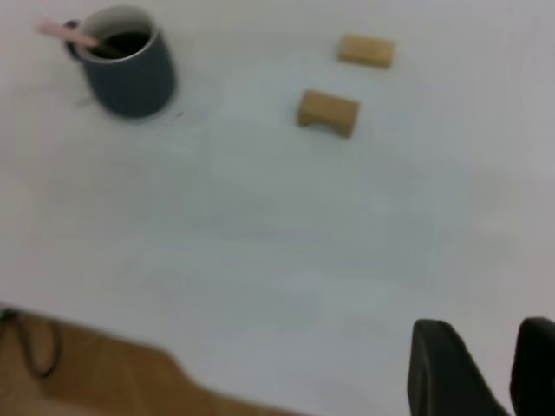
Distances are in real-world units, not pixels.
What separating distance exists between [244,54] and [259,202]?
188 mm

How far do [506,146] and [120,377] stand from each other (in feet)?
2.92

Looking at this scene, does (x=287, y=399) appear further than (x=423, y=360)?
Yes

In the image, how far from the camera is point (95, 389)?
1.10m

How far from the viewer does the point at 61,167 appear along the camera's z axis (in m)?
0.53

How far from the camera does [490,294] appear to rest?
1.584 ft

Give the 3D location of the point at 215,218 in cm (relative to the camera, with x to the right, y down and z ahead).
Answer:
(-5.6, 0.6, 51.2)

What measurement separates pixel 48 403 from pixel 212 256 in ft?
2.61

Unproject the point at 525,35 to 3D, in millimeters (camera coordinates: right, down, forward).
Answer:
(291, -205, 615)

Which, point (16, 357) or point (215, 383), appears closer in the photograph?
point (215, 383)

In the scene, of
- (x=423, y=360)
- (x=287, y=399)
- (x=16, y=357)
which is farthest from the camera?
(x=16, y=357)

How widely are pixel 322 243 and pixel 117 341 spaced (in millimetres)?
218

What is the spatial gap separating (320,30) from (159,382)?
80.1cm

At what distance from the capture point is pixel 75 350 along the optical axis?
1132 mm

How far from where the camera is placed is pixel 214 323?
46.7cm

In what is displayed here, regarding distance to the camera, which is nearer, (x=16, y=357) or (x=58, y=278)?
(x=58, y=278)

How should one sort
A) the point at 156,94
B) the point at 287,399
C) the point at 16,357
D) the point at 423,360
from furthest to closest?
the point at 16,357
the point at 156,94
the point at 287,399
the point at 423,360

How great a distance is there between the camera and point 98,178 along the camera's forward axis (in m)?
0.53

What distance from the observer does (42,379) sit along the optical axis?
1110mm

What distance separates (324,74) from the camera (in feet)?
1.93

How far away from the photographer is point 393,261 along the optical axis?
19.51 inches

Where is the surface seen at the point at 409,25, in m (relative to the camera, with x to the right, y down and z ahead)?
(0.159, -0.219, 0.620)

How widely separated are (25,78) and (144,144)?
16.1 centimetres
